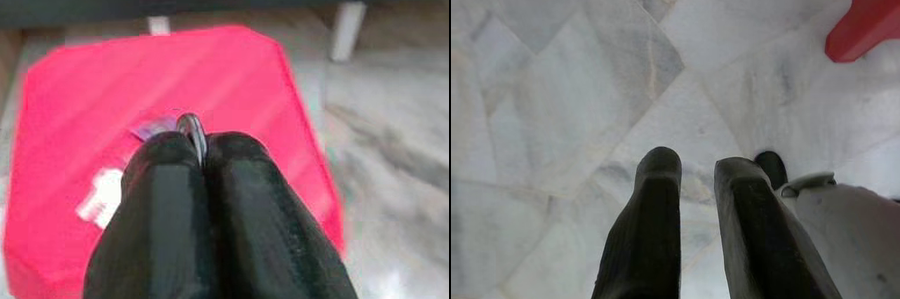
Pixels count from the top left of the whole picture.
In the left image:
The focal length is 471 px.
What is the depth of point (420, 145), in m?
0.910
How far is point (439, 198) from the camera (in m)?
0.843
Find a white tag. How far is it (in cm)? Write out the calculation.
Location: (105, 195)
Opposite edges: (89, 221), (119, 169)
Span in the image = √((119 - 89)² + (221 - 169)²) = 60 px
Real span ≈ 4.8 cm
Distance = focal length · real span / span in the image = 471 · 4.8 / 60 = 37.7 cm
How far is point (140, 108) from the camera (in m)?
0.419
